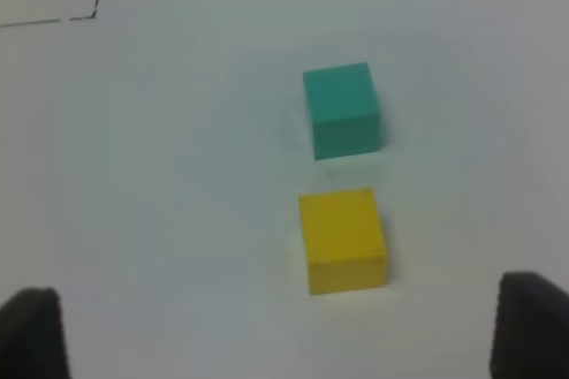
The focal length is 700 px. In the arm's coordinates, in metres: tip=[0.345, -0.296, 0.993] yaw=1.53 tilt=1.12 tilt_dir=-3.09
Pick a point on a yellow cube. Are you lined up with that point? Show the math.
Yellow cube: pixel (342, 239)
Where the gripper would land, going straight down: below the image
Offset right in the image: about 0.017 m
Offset up in the image: about 0.129 m
Image right, in the arm's axes = (cos(yaw), sin(yaw)) = (cos(1.53), sin(1.53)) = (0.041, 0.999)
Image up, in the arm's axes = (-sin(yaw), cos(yaw)) = (-0.999, 0.041)
Move = offset right * image right + offset up * image up = 0.017 * (0.041, 0.999) + 0.129 * (-0.999, 0.041) = (-0.128, 0.022) m
New position = tip + move = (0.345, -0.296) + (-0.128, 0.022) = (0.217, -0.274) m
Length of the move = sqrt((-0.128)^2 + 0.022^2) = 0.130 m
Lined up (within 0.02 m)? 0.130 >= 0.02, so no
